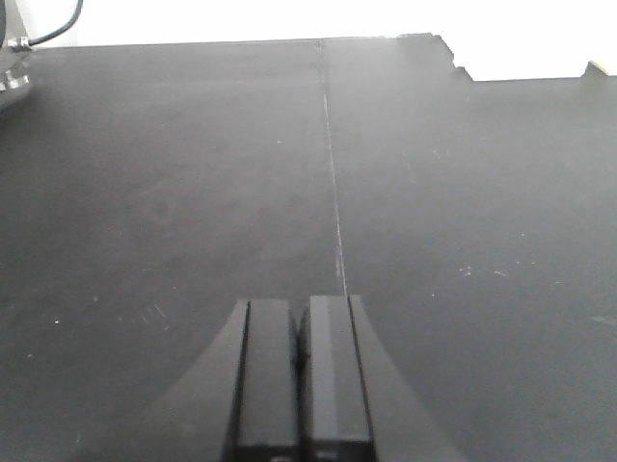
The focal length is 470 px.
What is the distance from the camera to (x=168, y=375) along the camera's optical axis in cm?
26.4

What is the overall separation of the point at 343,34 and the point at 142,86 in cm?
32.5

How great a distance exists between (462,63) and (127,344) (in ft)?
1.723

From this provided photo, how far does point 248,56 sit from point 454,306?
0.519m

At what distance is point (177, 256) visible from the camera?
34.5 centimetres

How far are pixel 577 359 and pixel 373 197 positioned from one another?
18.5 cm

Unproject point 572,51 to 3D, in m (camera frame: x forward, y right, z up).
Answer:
(0.554, 0.316, 0.185)

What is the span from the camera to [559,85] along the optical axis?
55.9 centimetres

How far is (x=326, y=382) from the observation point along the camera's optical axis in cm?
8.6

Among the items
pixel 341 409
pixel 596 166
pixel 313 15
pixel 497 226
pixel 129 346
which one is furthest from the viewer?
pixel 313 15

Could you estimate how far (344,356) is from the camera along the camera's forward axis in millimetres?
96

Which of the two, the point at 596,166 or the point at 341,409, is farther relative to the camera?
the point at 596,166

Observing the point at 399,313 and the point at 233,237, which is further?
the point at 233,237

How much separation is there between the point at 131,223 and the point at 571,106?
0.463 m

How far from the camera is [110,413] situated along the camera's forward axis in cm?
24.8

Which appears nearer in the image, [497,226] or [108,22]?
[497,226]

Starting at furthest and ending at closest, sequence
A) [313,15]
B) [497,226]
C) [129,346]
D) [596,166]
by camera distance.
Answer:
[313,15], [596,166], [497,226], [129,346]

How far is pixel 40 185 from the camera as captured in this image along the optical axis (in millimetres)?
431

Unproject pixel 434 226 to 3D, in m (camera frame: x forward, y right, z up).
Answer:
(0.362, 0.103, -0.012)

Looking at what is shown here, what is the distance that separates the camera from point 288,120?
52.1 centimetres

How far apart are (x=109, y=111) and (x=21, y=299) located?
30.2 cm

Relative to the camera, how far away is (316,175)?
0.427 meters

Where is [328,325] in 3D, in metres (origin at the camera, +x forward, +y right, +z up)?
(0.105, 0.006, -0.025)
